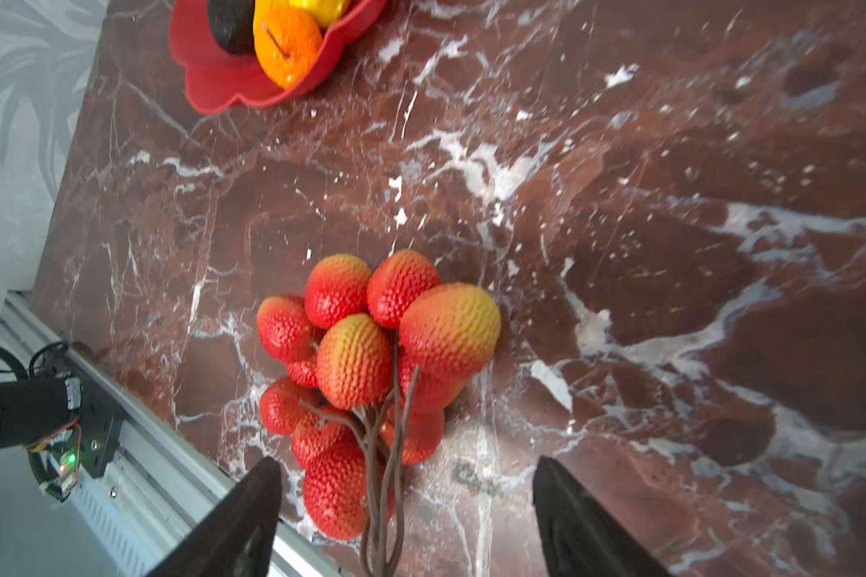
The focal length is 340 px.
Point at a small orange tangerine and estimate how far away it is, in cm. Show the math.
Pixel: (287, 38)
Opposite edges: (260, 64), (315, 20)
Apparent span = √((315 - 260)² + (64 - 20)²) = 70 px
Real span ≈ 4.8 cm
Distance from the camera = focal length · real span / apparent span = 340 · 4.8 / 70 = 23.3 cm
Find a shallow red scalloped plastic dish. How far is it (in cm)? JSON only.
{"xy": [228, 79], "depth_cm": 30.3}
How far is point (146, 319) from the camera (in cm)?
36.0
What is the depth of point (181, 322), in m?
0.331
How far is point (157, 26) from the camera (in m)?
0.431
